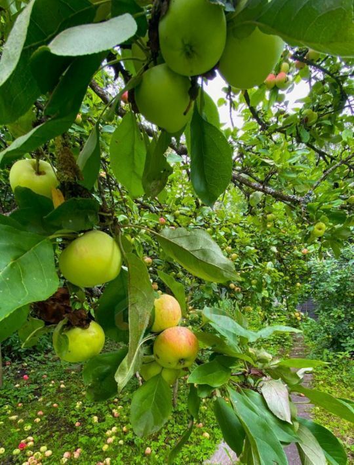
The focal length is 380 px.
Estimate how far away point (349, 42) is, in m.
0.255
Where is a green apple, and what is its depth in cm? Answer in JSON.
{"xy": [164, 98], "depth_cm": 32.3}
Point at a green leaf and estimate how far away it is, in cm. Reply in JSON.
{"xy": [136, 316], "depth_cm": 35.8}
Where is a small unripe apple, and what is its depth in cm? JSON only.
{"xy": [91, 259], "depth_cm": 35.8}
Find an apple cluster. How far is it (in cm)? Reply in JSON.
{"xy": [169, 342], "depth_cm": 47.1}
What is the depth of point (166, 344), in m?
0.470
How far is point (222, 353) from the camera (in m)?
0.520
